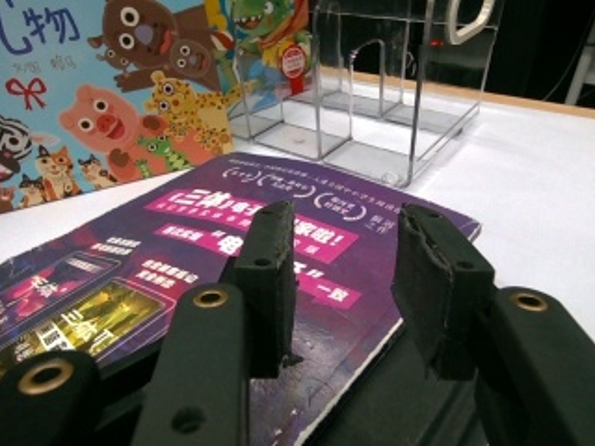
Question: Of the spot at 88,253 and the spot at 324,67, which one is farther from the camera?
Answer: The spot at 324,67

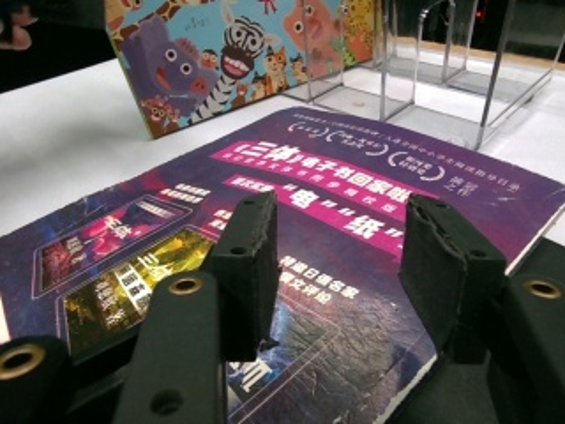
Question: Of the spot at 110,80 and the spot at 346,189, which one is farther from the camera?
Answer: The spot at 110,80

